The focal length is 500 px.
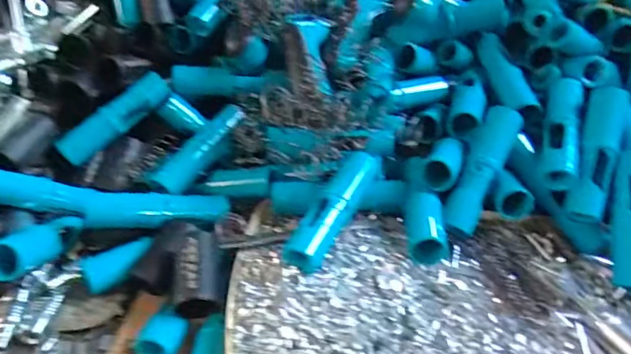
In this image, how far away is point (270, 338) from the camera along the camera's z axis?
33.4 centimetres

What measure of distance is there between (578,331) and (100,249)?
1.281ft

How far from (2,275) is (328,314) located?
0.25 metres

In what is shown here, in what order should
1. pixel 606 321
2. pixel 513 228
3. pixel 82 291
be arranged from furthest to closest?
pixel 513 228, pixel 82 291, pixel 606 321

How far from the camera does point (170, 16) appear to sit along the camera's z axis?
0.57 meters

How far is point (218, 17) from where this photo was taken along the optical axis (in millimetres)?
552

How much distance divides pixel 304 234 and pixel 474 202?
153 millimetres

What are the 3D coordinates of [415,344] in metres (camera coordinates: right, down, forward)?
(0.068, 0.114, 0.340)

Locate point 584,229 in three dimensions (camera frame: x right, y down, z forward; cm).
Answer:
(23.5, 4.6, 43.9)

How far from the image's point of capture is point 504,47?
531 millimetres

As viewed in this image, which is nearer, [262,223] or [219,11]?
[262,223]

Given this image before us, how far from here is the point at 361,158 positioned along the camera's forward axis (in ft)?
1.44

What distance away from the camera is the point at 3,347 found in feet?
1.25

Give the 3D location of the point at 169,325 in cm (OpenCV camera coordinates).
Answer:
(-11.1, 11.3, 38.2)

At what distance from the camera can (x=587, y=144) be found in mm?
439

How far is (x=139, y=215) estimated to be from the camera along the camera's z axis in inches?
17.24

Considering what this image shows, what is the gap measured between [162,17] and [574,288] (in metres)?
0.50

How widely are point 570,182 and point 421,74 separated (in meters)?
0.19

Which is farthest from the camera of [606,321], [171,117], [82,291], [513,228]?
[171,117]

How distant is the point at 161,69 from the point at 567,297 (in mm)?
460

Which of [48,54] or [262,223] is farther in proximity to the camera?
[48,54]

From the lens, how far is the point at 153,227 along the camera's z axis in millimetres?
448
